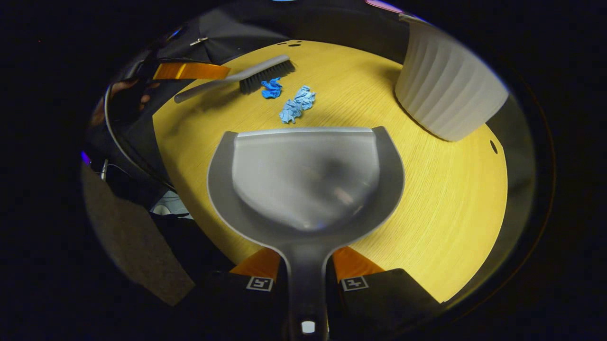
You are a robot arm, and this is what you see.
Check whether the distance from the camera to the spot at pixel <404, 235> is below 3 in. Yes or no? no
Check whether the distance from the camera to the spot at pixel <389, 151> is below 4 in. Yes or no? no
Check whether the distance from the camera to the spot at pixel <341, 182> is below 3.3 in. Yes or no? no
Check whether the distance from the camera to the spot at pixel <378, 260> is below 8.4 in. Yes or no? yes
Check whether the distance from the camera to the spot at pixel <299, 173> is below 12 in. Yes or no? yes
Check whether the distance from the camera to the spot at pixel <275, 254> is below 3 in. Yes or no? no
